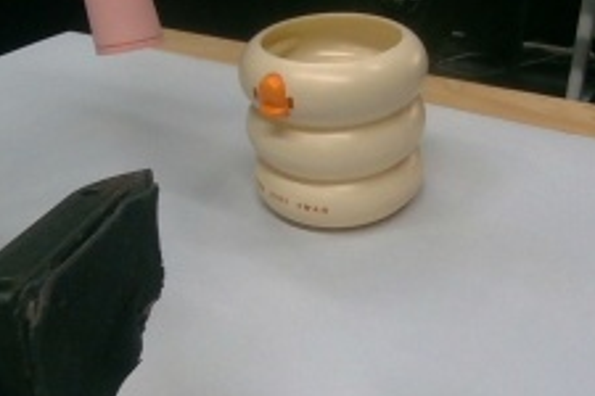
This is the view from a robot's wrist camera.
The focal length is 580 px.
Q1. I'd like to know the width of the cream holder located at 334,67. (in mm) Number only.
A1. 97

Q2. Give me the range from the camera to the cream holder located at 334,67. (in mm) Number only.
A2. 280

